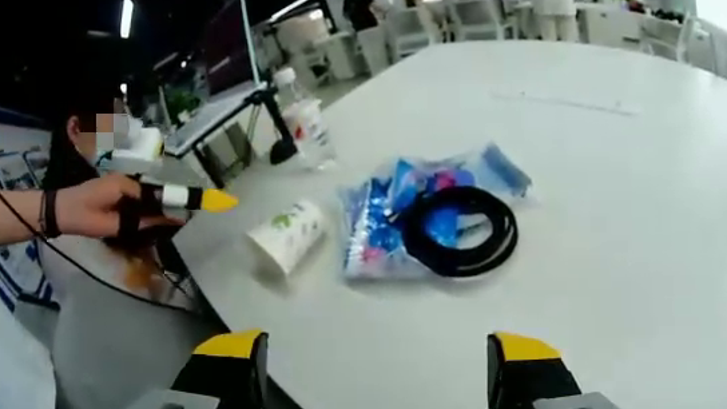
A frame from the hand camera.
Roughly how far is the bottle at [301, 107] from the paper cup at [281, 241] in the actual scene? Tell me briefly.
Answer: Best guess: 22.4 cm.
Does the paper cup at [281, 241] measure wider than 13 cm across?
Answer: Nope
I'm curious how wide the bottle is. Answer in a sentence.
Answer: My estimate is 5.7 cm.
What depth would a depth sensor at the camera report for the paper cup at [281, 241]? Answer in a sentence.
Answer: It's 28.1 cm away.
